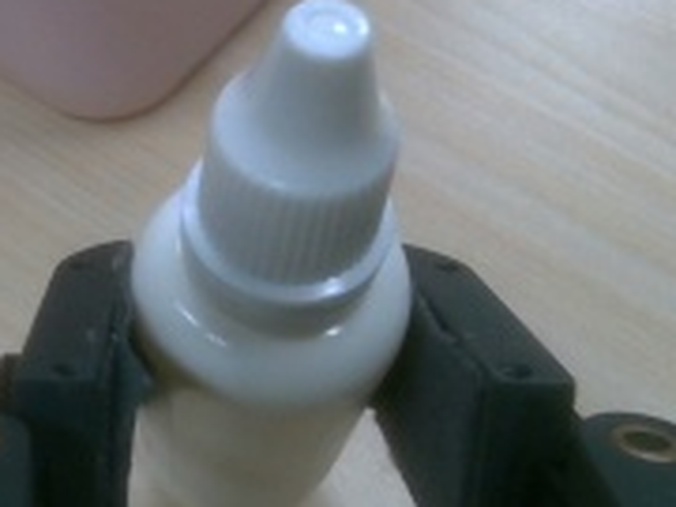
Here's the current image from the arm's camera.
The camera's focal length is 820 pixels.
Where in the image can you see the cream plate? I don't see a cream plate.
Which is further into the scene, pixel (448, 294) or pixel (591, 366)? pixel (591, 366)
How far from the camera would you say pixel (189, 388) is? 8.0 cm
